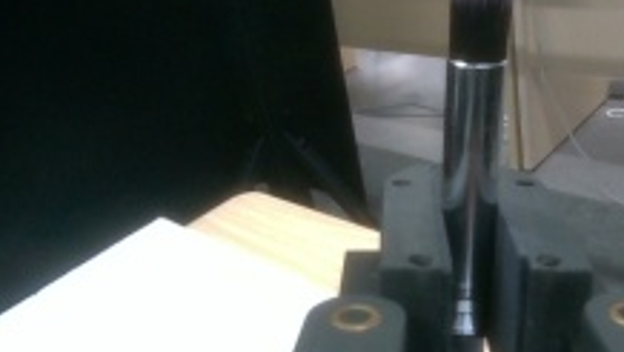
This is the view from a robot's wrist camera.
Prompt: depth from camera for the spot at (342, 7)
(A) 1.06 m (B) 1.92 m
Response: (B)

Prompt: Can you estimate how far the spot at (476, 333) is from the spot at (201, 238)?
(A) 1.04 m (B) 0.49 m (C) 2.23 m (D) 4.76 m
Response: (B)

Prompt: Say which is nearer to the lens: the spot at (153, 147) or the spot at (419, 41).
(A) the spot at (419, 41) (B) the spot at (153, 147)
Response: (B)

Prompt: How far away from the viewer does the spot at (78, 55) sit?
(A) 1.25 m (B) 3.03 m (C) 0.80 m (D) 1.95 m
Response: (A)

